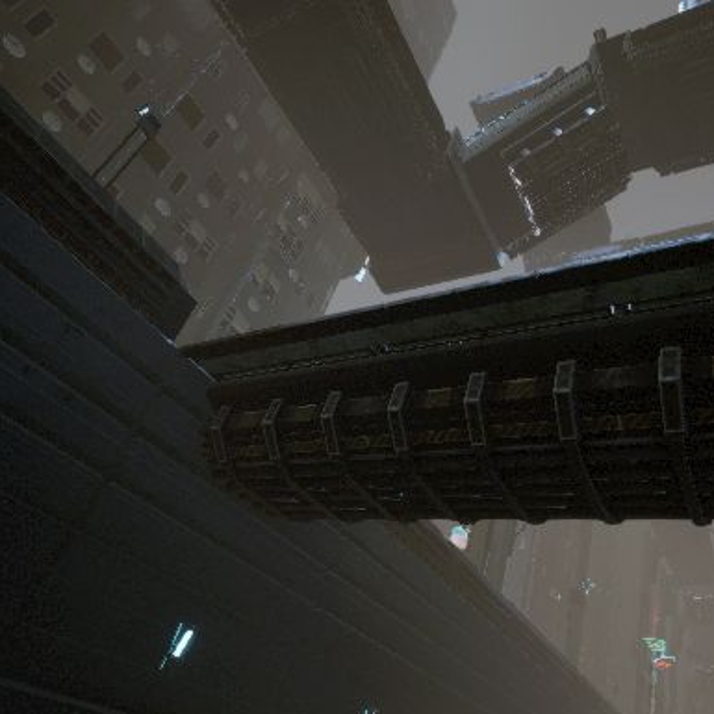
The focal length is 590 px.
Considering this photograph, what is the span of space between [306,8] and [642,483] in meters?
19.5

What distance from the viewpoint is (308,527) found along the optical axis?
14.0 m

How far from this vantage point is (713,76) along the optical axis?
20.7m

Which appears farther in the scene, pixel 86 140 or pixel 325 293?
pixel 325 293

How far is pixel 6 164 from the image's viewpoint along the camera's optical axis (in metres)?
10.7

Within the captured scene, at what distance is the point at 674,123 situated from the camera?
22.3 m

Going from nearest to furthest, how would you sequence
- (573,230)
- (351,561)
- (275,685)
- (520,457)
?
(520,457), (275,685), (351,561), (573,230)

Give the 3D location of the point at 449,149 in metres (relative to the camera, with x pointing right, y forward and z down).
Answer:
(3.64, 23.05, -7.63)

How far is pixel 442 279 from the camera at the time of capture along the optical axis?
27545mm

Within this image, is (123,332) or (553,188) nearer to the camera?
(123,332)

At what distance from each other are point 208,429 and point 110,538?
2.56 meters

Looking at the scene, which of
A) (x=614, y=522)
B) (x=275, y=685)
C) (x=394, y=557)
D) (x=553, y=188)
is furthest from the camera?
(x=553, y=188)

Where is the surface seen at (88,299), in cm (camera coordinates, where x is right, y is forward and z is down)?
(-435, 1082, -86)

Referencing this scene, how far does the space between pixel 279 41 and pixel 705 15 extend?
47.8 ft

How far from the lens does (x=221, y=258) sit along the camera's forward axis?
2787cm

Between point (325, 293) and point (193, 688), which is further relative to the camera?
point (325, 293)

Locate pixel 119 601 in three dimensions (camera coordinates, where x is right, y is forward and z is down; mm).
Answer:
(-4002, 10431, 4249)

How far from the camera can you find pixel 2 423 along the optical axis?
9.43m

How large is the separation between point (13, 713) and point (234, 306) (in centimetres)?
1947

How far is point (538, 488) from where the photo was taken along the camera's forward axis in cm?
858

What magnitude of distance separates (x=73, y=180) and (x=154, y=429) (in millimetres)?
4458

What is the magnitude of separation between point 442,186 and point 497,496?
1769 cm

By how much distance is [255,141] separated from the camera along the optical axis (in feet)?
104
